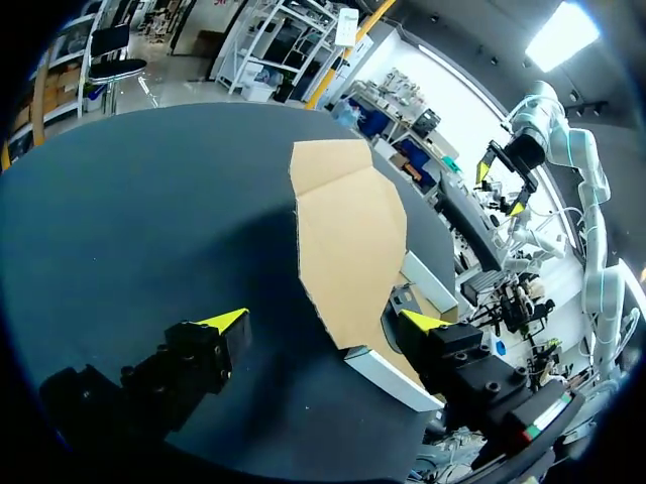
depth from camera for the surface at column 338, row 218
0.17 m
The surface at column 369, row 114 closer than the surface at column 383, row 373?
no
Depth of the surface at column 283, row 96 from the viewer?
2.86 m
